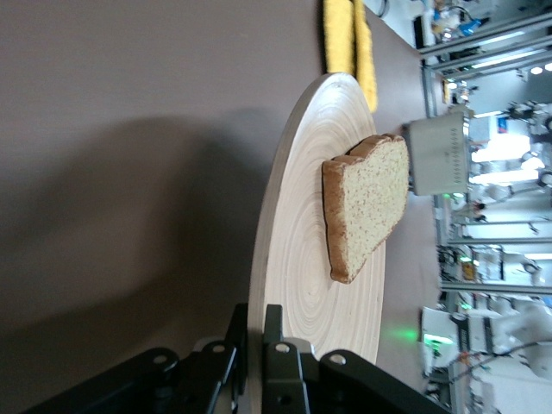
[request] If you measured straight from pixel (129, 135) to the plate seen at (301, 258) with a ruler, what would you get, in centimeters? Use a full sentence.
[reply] A straight line from pixel (129, 135) to the plate seen at (301, 258) would be 13.5 cm long.
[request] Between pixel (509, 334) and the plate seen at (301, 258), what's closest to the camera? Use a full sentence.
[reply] Of pixel (509, 334) and the plate seen at (301, 258), the lower depth value goes to the plate seen at (301, 258).
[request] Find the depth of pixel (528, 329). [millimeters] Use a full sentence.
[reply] From the viewpoint of this photo, pixel (528, 329) is 1013 mm away.
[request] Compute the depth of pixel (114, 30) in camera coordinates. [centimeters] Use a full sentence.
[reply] From the lens, pixel (114, 30) is about 20.3 cm away.
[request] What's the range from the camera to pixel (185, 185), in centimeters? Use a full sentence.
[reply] Along the camera's viewing axis, pixel (185, 185) is 24.5 cm out.
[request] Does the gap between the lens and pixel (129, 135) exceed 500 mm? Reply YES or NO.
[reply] NO
